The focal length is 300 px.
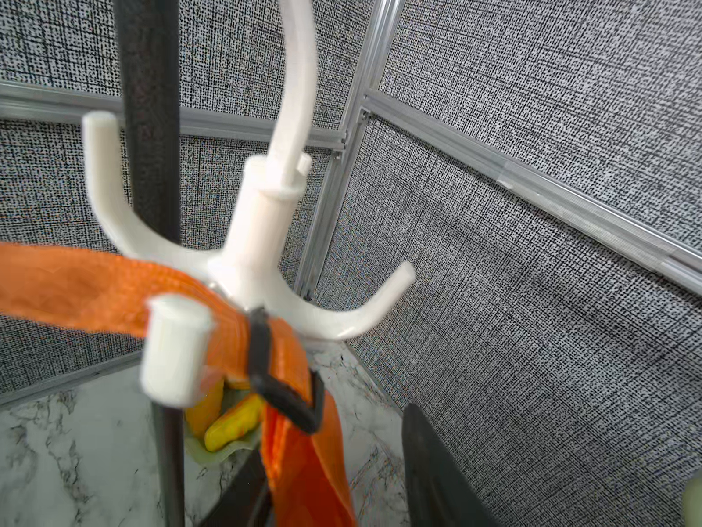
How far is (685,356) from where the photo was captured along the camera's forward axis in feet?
1.061

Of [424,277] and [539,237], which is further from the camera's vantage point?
[424,277]

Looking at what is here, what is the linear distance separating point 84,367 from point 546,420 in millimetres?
771

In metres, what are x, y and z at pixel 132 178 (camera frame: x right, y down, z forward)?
(-0.064, -0.023, 0.086)

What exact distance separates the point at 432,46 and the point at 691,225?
1.282 feet

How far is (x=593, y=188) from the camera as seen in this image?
349 mm

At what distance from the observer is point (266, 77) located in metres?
0.445

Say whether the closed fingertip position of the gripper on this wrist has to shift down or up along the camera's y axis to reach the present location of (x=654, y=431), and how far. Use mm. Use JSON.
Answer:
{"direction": "down", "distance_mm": 139}

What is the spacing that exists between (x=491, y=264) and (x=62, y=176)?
593 mm

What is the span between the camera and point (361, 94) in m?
0.540

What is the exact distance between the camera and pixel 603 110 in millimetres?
331

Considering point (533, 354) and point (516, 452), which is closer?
point (533, 354)

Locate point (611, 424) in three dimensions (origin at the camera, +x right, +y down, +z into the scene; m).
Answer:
(0.338, 0.195, 0.384)

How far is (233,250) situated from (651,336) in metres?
0.468

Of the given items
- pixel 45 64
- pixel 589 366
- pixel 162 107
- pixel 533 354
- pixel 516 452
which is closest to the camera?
pixel 162 107

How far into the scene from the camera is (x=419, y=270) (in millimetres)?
556

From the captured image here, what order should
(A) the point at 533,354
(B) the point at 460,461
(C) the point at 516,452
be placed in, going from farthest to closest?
(B) the point at 460,461, (C) the point at 516,452, (A) the point at 533,354

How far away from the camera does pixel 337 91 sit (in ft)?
1.755

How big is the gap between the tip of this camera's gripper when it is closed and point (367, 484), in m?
0.503

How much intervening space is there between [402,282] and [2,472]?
1.888 feet

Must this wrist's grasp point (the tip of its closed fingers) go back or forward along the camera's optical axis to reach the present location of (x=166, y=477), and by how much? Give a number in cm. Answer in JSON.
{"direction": "forward", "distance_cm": 7.7}

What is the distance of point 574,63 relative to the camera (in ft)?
1.118

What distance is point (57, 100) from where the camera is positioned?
0.310 metres

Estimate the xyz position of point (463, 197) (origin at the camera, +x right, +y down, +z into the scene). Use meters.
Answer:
(0.179, -0.098, 0.469)

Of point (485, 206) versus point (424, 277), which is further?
point (424, 277)

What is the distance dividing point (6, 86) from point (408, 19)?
51.6 cm

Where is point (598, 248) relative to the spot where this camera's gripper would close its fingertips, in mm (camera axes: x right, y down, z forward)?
(302, -66, 262)
